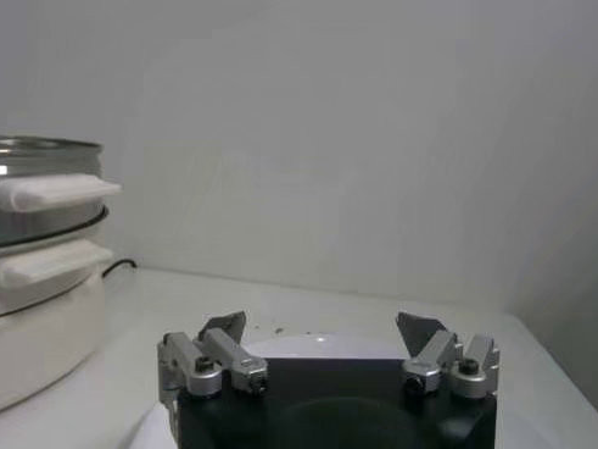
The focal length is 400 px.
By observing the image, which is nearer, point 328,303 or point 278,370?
point 278,370

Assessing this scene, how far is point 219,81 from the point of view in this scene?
60.8 centimetres

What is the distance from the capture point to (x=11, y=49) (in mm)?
666

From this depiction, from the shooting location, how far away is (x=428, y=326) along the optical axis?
196mm

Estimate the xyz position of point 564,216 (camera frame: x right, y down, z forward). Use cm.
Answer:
(37.4, -1.1, 55.3)

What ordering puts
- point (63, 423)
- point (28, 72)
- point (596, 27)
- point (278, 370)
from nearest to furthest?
point (278, 370), point (63, 423), point (596, 27), point (28, 72)

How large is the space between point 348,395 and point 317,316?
0.427 meters

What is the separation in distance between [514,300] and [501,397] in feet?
0.760

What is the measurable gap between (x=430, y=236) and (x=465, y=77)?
8.91 inches

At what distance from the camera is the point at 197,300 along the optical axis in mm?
590

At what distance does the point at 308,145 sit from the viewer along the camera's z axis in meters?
0.600

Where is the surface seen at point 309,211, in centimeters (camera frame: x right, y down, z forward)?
(1.7, -2.0, 62.1)

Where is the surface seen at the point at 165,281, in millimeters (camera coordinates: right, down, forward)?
(-219, 93, 655)

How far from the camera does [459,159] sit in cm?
56.2

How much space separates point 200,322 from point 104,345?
0.115 meters

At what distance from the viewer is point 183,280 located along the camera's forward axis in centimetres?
66.5

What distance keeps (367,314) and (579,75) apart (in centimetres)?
42.5

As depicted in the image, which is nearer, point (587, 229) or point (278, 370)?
point (278, 370)

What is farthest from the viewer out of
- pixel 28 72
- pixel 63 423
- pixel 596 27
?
pixel 28 72

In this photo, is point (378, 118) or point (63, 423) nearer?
point (63, 423)

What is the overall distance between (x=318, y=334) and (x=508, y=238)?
0.316m

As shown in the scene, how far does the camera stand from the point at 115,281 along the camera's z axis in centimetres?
64.5

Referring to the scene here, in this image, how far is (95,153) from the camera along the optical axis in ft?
1.307
